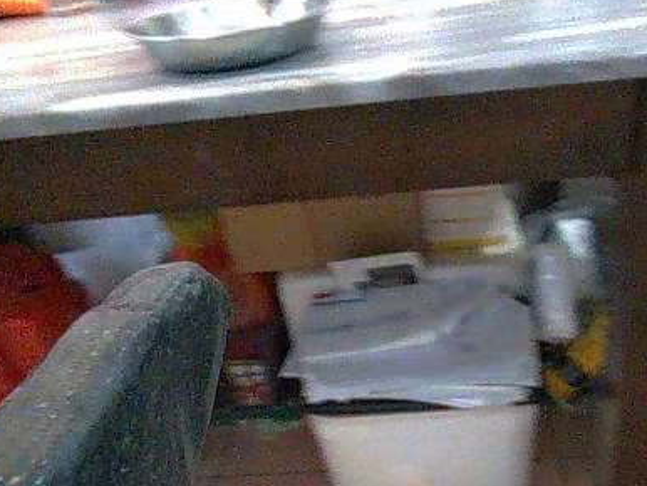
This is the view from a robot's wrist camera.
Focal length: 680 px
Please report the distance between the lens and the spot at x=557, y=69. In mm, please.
About 423 millimetres from the camera.

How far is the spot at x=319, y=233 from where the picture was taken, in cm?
Maybe 107.0 centimetres.

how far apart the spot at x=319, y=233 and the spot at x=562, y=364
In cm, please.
roughly 44.2 centimetres

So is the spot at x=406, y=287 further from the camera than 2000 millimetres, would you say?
no

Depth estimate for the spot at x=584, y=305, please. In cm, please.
98.4 centimetres, roughly.

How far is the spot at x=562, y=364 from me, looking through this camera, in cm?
About 105.4 centimetres.

